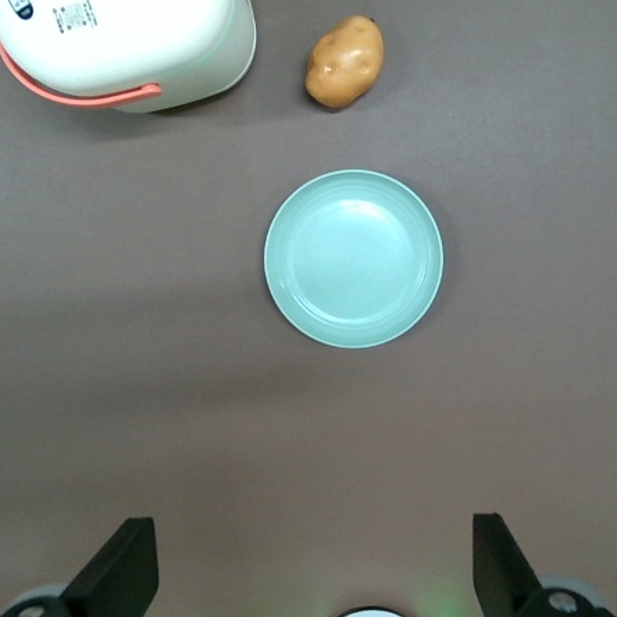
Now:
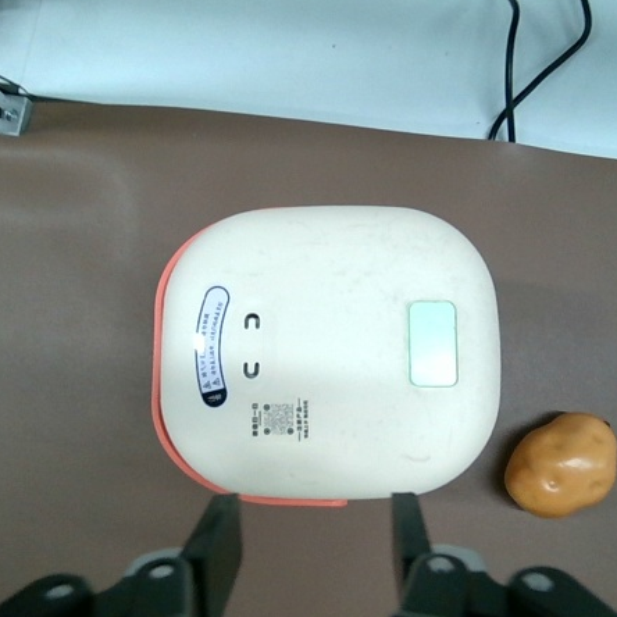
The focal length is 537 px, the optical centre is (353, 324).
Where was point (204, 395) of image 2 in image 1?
[18, 12]
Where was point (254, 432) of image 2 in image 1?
[62, 31]
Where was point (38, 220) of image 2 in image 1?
out of view
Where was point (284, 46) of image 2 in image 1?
out of view
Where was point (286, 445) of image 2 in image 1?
[86, 34]
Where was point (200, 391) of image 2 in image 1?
[14, 10]
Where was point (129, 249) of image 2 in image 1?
out of view
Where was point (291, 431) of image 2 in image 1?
[84, 23]
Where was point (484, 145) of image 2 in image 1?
out of view
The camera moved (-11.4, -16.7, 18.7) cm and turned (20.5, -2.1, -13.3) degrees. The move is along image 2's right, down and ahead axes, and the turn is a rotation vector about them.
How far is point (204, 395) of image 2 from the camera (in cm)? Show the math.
Match in image 1: (18, 12)
Lens distortion: small
Without the rotation = (18, 12) rotated by (-20.5, 2.1, 13.3) degrees = (136, 181)
Parallax in y = 181 − 395 = -214 px
Pixels from centre = 181 − 324 = -143 px
Depth = (focal length × move down − pixels from centre × move ahead) ÷ parallax = (537 × (-16.7) − (-143) × 18.7) ÷ (-214) = (-8967.9 − (-2674.1)) ÷ (-214) = -6293.8 ÷ (-214) = 29.4 cm
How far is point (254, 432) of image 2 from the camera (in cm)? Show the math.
Match in image 1: (62, 31)
Lens distortion: small
Without the rotation = (62, 31) rotated by (-20.5, 2.1, 13.3) degrees = (166, 202)
Parallax in y = 202 − 432 = -230 px
Pixels from centre = 202 − 324 = -122 px
Depth = (focal length × move down − pixels from centre × move ahead) ÷ parallax = (537 × (-16.7) − (-122) × 18.7) ÷ (-230) = (-8967.9 − (-2281.4)) ÷ (-230) = -6686.5 ÷ (-230) = 29.1 cm
